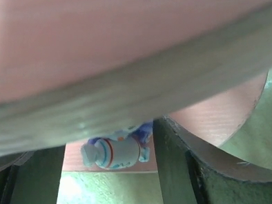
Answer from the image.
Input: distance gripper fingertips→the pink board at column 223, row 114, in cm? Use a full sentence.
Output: The straight-line distance between the gripper tips and the pink board at column 223, row 114 is 7.6 cm.
